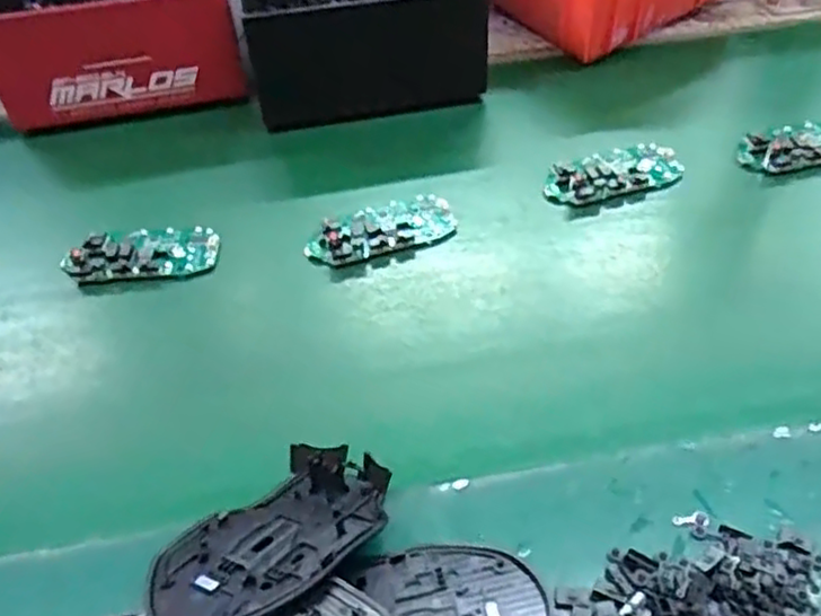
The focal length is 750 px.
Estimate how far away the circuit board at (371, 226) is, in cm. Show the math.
Opposite edges: (303, 251), (453, 214)
True size ≈ 10.2 cm
Size in the image = √((453 − 303)² + (251 − 214)²) = 154 px
Distance from the camera = focal length × true size ÷ size in the image = 750 × 10.2 ÷ 154 = 49.7 cm
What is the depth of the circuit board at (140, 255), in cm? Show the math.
Opposite edges: (60, 261), (219, 249)
True size ≈ 10.4 cm
Size in the image = √((219 − 60)² + (261 − 249)²) = 159 px
Distance from the camera = focal length × true size ÷ size in the image = 750 × 10.4 ÷ 159 = 49.1 cm
